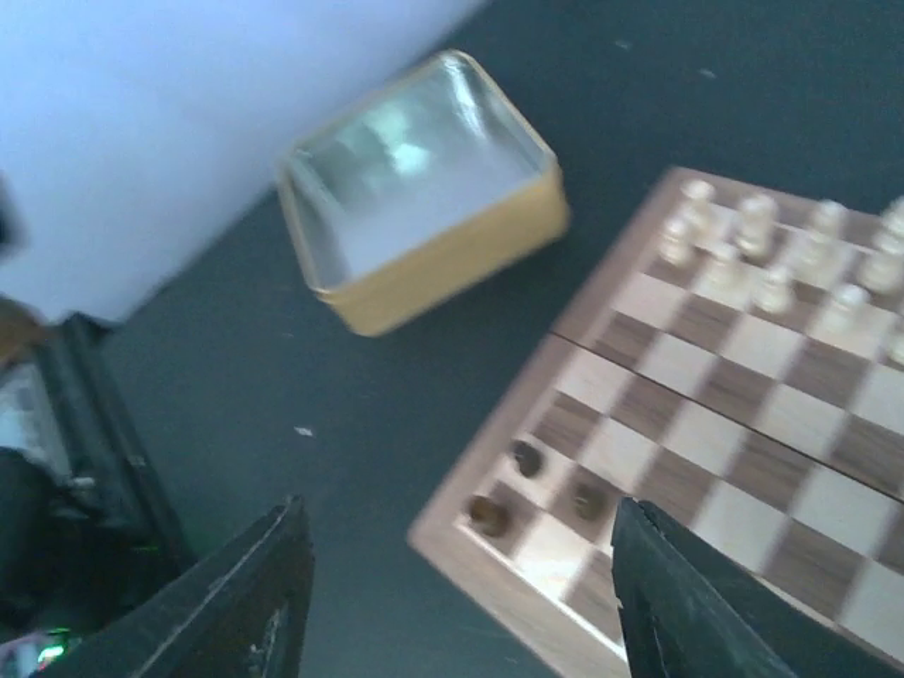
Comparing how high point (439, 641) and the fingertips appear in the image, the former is lower.
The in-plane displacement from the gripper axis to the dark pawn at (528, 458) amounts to 3.5 cm right and 10.1 cm down.
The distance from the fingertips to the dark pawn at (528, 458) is 18.5 cm.
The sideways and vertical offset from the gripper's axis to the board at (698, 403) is 12.1 cm right and 7.8 cm down.
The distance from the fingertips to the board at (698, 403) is 22.0 cm.
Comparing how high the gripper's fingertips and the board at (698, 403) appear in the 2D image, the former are lower.
